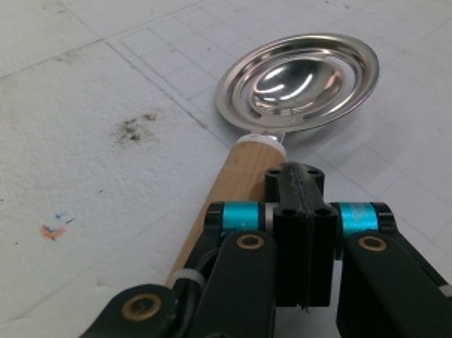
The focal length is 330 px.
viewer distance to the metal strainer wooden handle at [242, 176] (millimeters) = 112
